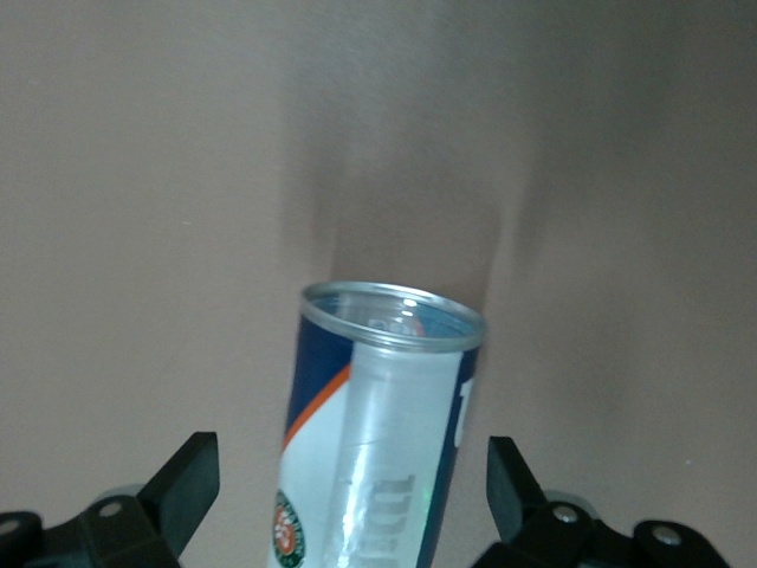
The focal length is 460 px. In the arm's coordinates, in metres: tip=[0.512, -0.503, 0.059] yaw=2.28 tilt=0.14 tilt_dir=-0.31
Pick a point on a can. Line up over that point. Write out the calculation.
Can: pixel (385, 363)
Going straight down, the gripper lands at: (353, 462)
Offset right in the image ~ 0.013 m
Offset up in the image ~ 0.039 m
Image right, in the arm's axes = (cos(yaw), sin(yaw)) = (cos(2.28), sin(2.28)) = (-0.651, 0.759)
Image up, in the arm's axes = (-sin(yaw), cos(yaw)) = (-0.759, -0.651)
Move = offset right * image right + offset up * image up = 0.013 * (-0.651, 0.759) + 0.039 * (-0.759, -0.651) = (-0.038, -0.016) m
Target = tip + move = (0.512, -0.503) + (-0.038, -0.016) = (0.474, -0.519) m
Distance to move = sqrt((-0.038)**2 + (-0.016)**2) = 0.041 m
Lined up to begin with (within 0.02 m)? 0.041 >= 0.02, so no
